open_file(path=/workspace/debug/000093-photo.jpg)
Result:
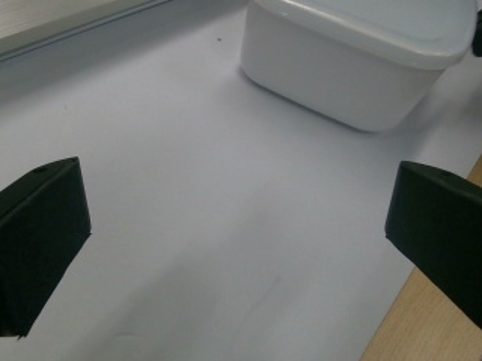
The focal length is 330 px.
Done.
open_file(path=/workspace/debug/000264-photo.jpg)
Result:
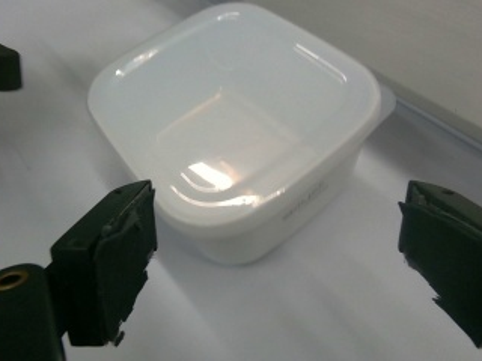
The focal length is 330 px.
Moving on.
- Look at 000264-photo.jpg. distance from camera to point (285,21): 17.1 cm
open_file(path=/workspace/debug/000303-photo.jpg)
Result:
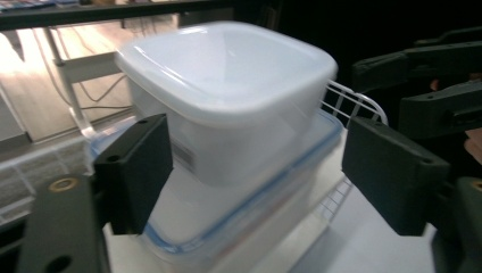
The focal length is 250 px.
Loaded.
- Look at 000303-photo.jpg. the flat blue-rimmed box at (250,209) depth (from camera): 15.8 cm
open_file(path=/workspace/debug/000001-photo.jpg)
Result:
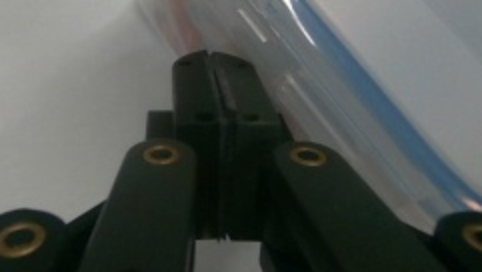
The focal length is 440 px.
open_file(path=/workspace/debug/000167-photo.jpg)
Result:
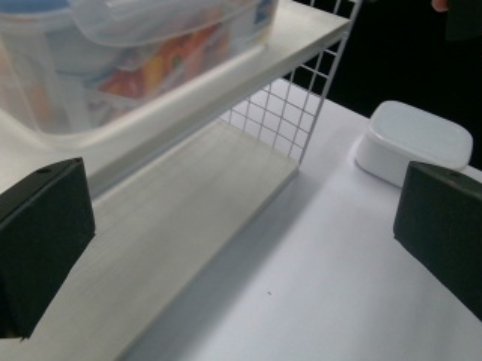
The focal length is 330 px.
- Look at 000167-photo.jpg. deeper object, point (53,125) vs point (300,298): point (300,298)
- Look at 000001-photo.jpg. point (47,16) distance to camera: 13.7 cm
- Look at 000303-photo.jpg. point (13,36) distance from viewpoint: 219.1 cm
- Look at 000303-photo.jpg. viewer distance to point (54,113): 156.7 cm
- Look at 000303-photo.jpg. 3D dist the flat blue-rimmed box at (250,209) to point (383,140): 9.3 cm
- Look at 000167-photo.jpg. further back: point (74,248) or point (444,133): point (444,133)
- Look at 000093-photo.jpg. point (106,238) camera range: 14.6 cm
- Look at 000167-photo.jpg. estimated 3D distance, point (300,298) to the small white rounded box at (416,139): 25.7 cm
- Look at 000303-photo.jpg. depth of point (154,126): 9.2 cm
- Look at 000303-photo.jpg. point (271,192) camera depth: 17.0 cm
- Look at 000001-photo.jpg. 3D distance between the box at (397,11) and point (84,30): 12.4 cm
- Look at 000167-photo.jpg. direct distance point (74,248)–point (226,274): 26.4 cm
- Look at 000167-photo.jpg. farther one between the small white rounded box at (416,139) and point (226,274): the small white rounded box at (416,139)
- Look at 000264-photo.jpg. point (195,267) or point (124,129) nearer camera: point (124,129)
